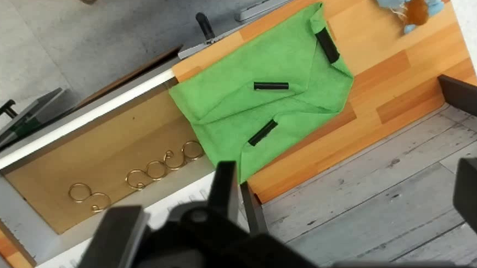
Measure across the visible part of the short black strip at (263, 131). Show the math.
Actual size ≈ 4.7 cm
Edge pixels: (250, 144), (274, 122)
Size in the image = sqrt((274 - 250)^2 + (144 - 122)^2) = 33 px
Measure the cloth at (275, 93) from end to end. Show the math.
Actual size ≈ 22.0 cm
Edge pixels: (199, 139), (329, 61)
Size in the image = sqrt((329 - 199)^2 + (139 - 61)^2) = 152 px
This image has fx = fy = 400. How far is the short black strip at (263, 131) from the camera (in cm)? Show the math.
Distance from the camera = focal length * actual size / size in the image = 400 * 4.7 / 33 = 57.0 cm
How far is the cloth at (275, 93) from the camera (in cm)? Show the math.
Distance from the camera = focal length * actual size / size in the image = 400 * 22.0 / 152 = 57.9 cm
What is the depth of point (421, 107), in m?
0.601
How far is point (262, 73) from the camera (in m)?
0.558
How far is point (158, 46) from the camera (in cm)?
109.3
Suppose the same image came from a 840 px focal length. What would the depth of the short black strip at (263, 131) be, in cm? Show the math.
Distance from the camera = focal length * actual size / size in the image = 840 * 4.7 / 33 = 119.6 cm
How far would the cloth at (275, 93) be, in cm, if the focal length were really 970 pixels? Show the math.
Distance from the camera = focal length * actual size / size in the image = 970 * 22.0 / 152 = 140.4 cm
